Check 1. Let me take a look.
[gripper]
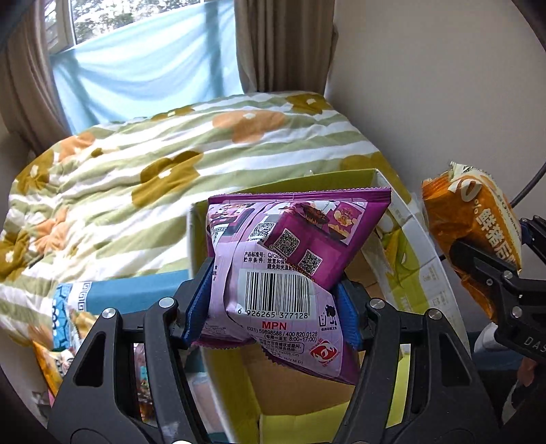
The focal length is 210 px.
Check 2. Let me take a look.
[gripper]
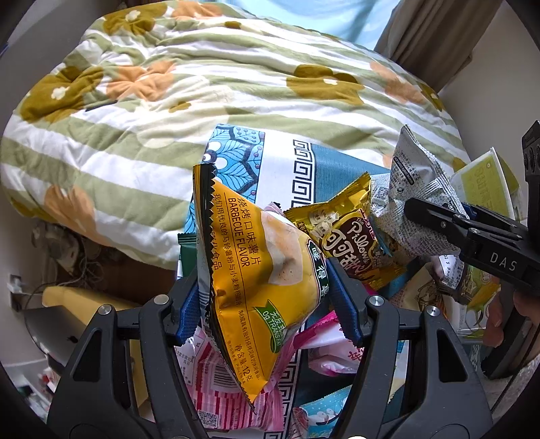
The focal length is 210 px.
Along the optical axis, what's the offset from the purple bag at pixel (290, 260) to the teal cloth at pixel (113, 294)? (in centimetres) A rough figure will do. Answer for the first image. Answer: The teal cloth at pixel (113, 294) sits 17 cm further back.
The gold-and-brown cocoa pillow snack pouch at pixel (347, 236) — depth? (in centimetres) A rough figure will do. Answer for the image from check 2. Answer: Roughly 15 cm from the viewpoint.
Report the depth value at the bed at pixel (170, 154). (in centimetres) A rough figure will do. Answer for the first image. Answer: I'd say 70 cm.
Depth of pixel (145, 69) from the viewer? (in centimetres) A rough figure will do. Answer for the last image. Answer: That's 51 cm.
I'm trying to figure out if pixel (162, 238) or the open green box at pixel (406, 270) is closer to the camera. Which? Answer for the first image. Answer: The open green box at pixel (406, 270) is the nearer one.
